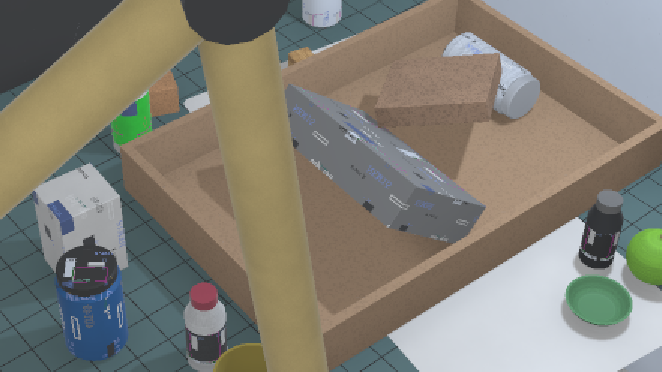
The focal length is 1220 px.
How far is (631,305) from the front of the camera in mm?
1465

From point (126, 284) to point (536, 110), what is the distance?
64.2 cm

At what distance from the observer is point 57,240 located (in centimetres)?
142.5

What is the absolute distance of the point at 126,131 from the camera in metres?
1.626

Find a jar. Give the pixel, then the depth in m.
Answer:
(90, 302), 1.325 m

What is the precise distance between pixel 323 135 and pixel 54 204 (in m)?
0.332

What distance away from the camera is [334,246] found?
1.540 meters

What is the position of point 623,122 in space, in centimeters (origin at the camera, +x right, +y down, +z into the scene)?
(39.5, -8.7, 167.5)

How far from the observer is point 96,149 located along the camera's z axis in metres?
1.664

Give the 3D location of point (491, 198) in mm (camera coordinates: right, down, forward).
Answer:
(209, 16, 1613)

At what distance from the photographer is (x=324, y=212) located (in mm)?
1585

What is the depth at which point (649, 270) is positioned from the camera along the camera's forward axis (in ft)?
4.850

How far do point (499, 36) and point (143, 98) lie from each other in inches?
21.39

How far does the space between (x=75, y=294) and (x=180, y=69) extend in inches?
22.11

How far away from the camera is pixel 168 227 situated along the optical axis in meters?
1.541
